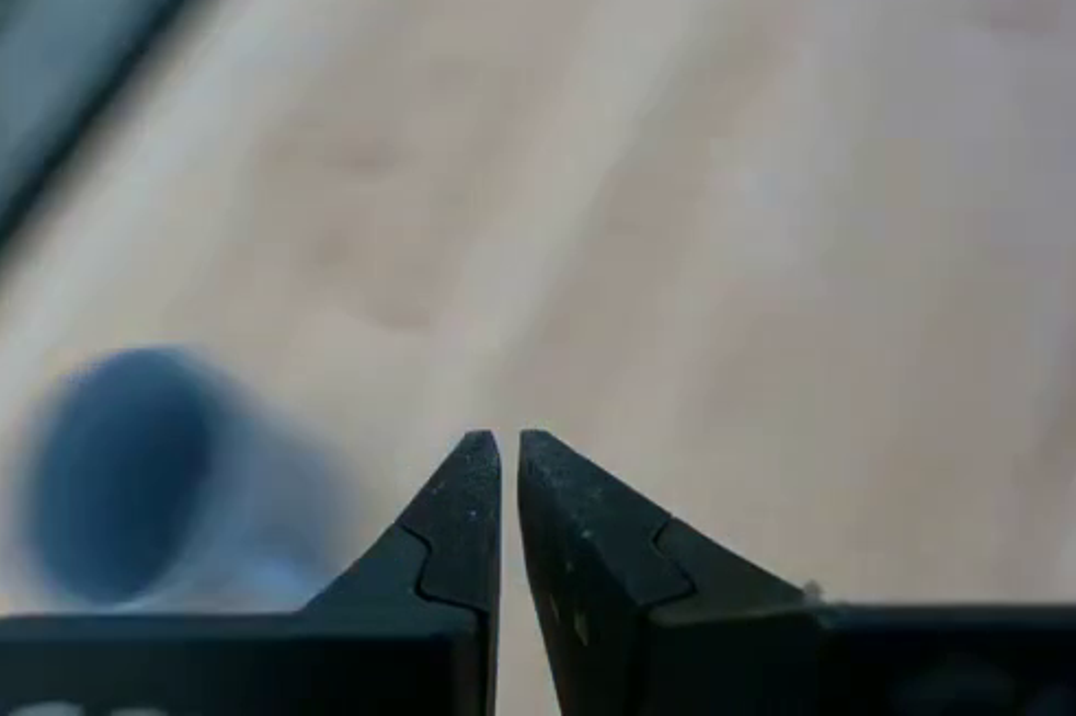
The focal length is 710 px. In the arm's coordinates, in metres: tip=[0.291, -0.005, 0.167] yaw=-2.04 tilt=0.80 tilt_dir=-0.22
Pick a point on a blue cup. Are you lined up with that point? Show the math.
Blue cup: pixel (134, 478)
Spot straight below the gripper: (582, 564)
Error right in the picture ≈ -0.150 m
Error up in the picture ≈ 0.027 m
Picture right, in the arm's axes = (cos(yaw), sin(yaw)) = (cos(-2.04), sin(-2.04)) = (-0.452, -0.892)
Picture up, in the arm's axes = (-sin(yaw), cos(yaw)) = (0.892, -0.452)
Move = error right * picture right + error up * picture up = -0.150 * (-0.452, -0.892) + 0.027 * (0.892, -0.452) = (0.092, 0.122) m
Target = tip + move = (0.291, -0.005) + (0.092, 0.122) = (0.383, 0.117) m
Distance to move = sqrt(0.092^2 + 0.122^2) = 0.153 m
Lined up (within 0.02 m)? 0.153 >= 0.02, so no
